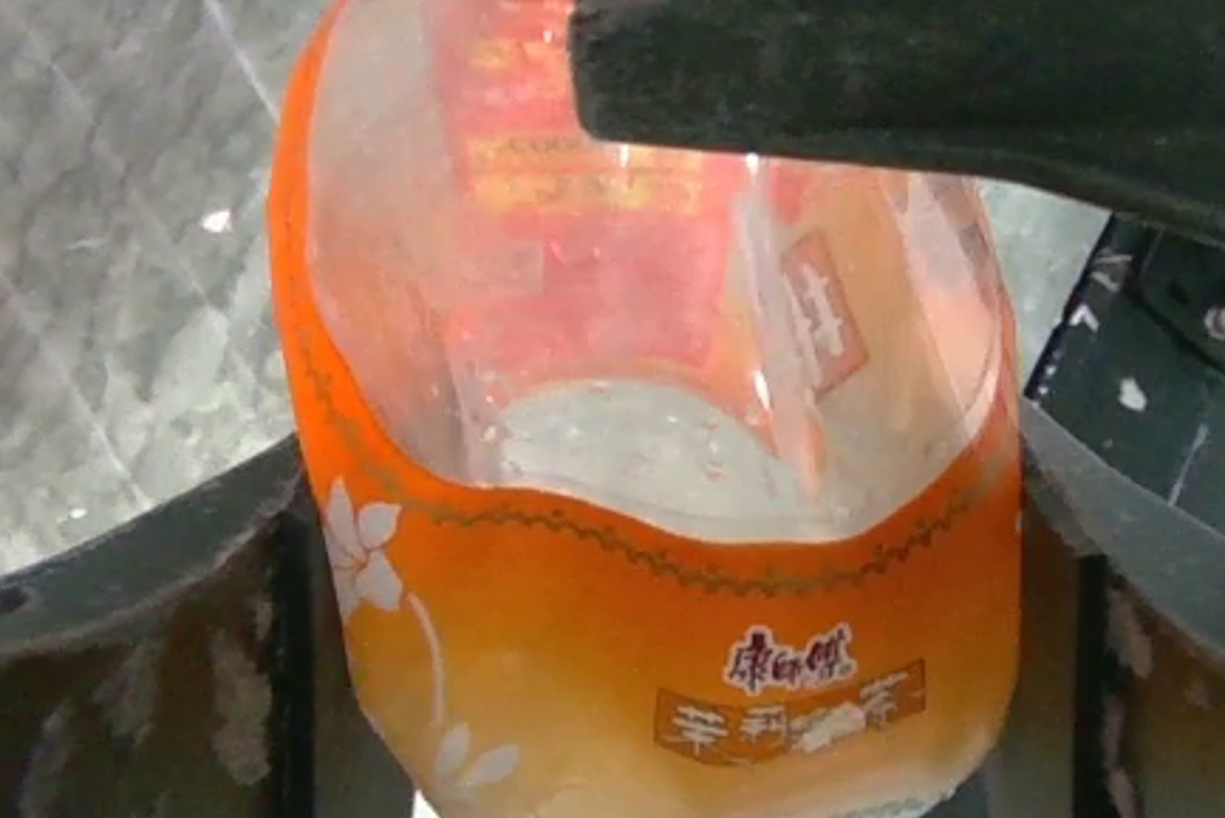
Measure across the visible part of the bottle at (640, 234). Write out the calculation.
Actual size ≈ 5.6 cm
Endpoints: (271, 252), (983, 218)
Size in the image = √((983 − 271)² + (252 − 218)²) = 713 px
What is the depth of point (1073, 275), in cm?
41.5
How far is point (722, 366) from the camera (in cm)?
8.4
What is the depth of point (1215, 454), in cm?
42.2
